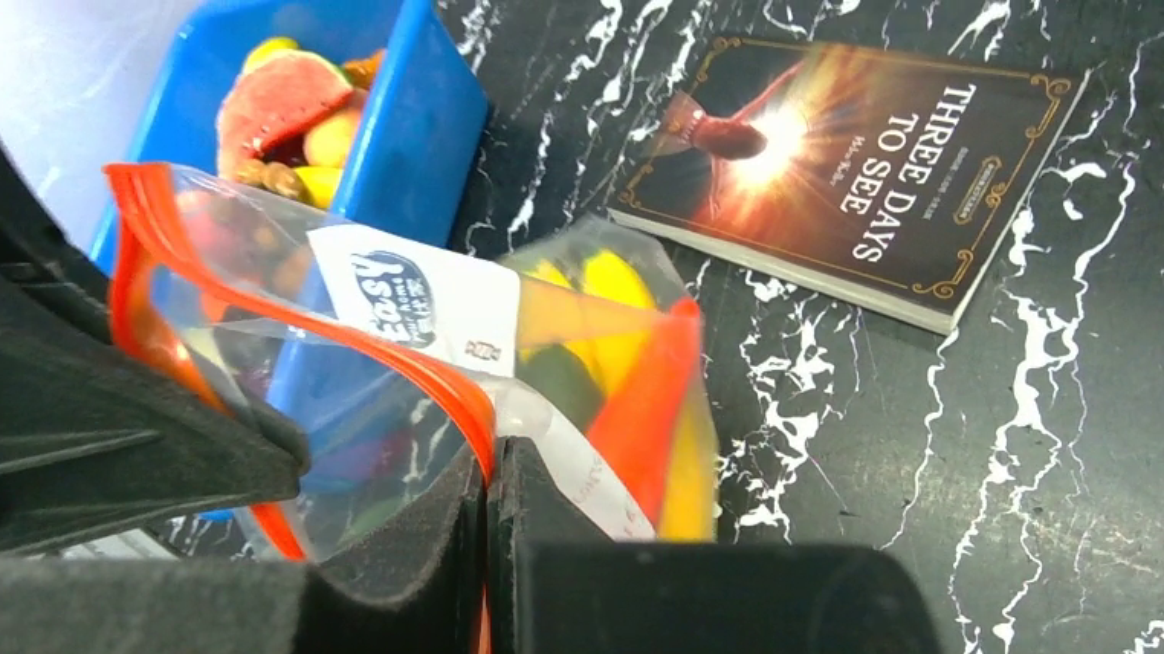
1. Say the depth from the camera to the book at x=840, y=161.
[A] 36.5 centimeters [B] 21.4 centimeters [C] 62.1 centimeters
A
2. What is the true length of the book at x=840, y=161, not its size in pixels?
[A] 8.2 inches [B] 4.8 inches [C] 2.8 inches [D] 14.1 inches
A
